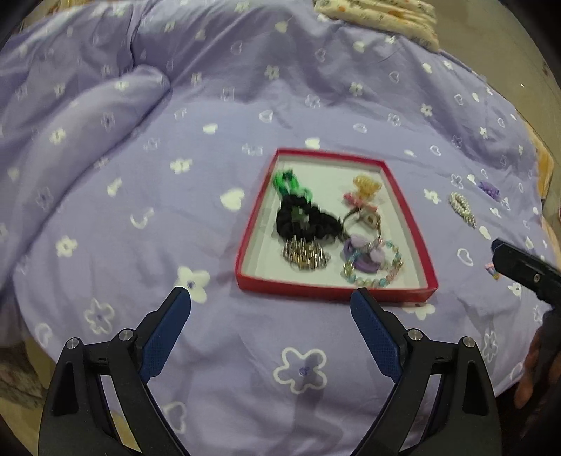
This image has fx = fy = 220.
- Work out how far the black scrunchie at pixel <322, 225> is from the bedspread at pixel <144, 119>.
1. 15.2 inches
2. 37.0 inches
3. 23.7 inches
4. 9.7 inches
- 3.
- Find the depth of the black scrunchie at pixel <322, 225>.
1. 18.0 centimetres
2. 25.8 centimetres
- 2.
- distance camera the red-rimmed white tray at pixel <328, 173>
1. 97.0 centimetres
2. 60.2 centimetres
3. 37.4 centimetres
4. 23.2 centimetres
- 3.
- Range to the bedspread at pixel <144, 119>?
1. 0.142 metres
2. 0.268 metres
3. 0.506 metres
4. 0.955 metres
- 3.
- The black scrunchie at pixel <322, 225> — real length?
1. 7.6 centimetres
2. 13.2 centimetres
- 1.
